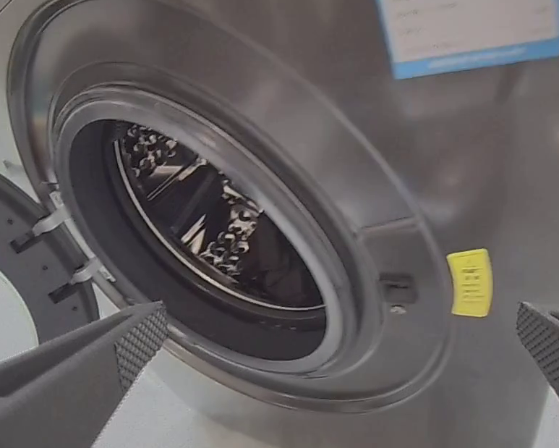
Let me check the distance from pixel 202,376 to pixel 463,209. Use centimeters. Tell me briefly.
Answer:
Straight line: 47.2 cm.
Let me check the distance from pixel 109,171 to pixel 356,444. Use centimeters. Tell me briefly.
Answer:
Straight line: 43.0 cm.
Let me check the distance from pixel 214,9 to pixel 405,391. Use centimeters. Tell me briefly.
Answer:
Straight line: 31.7 cm.
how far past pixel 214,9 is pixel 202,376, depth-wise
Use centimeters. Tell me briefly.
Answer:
Estimated 38.1 cm.
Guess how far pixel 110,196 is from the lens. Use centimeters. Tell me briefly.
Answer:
Approximately 40.7 cm.
